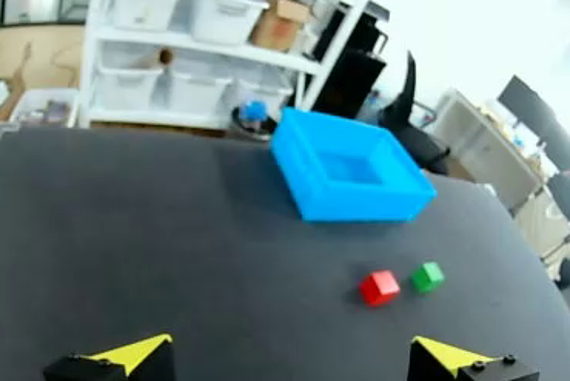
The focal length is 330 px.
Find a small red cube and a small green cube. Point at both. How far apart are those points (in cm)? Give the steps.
Small red cube: at (378, 287), depth ≈ 36.0 cm
Small green cube: at (429, 276), depth ≈ 41.3 cm
Difference in the image plane ≈ 8.8 cm
Depth difference = 41.3 - 36.0 = 5.3 cm
Distance = √(difference in the image plane² + depth difference²) = √(8.8² + 5.3²) = 10.3 cm
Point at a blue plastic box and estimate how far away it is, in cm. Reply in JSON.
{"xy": [347, 171], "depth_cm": 55.3}
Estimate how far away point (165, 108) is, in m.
1.428
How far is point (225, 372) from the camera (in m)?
0.255
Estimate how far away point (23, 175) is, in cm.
27.4
